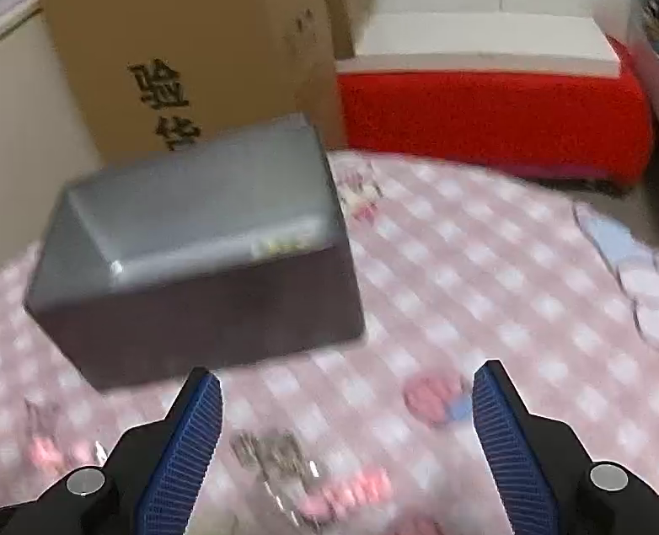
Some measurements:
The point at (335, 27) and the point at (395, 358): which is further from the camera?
point at (335, 27)
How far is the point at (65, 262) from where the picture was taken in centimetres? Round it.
24
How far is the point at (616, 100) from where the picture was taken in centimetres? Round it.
104
